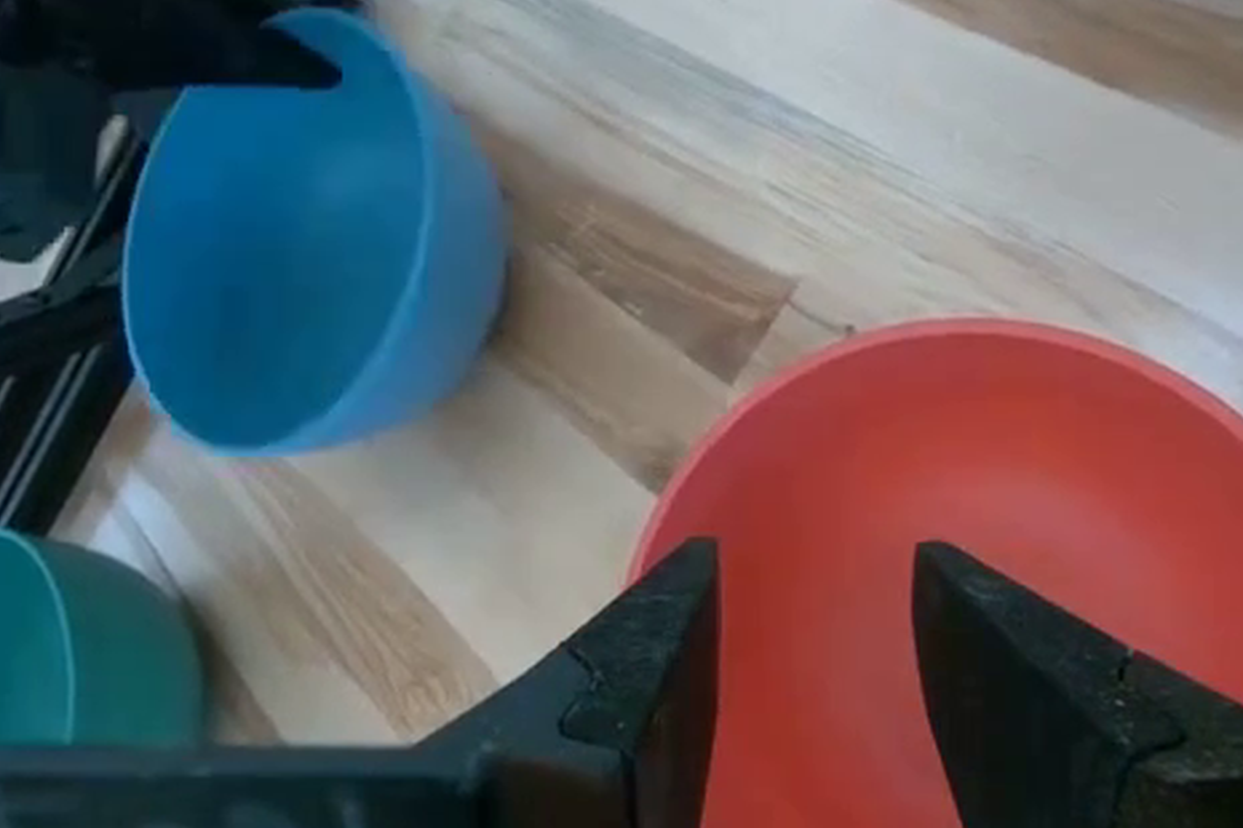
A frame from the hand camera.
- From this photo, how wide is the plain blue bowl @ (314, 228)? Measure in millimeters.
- 141 millimeters
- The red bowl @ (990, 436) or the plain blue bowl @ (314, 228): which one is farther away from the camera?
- The plain blue bowl
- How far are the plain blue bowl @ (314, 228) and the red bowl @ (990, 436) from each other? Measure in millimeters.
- 272 millimeters
